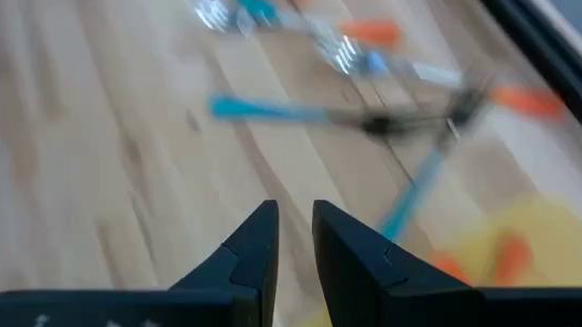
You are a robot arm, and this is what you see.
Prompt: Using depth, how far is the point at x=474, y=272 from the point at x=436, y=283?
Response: 0.236 m

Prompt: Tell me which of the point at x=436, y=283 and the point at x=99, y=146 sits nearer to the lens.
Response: the point at x=436, y=283

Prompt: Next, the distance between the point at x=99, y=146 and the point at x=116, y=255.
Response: 0.112 m

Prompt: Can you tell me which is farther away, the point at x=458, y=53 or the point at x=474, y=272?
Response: the point at x=458, y=53

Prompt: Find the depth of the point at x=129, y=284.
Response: 0.308 m

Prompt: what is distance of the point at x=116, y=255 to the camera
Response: 0.316 m

